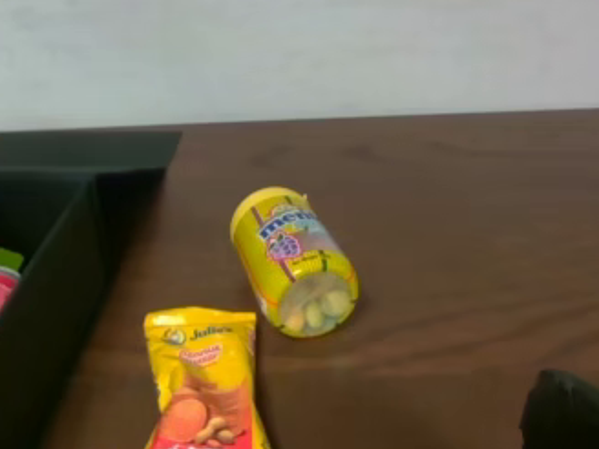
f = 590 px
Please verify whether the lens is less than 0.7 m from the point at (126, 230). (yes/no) yes
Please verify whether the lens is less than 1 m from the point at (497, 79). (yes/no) yes
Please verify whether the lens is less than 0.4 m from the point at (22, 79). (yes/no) no
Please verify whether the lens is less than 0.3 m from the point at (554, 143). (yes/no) no
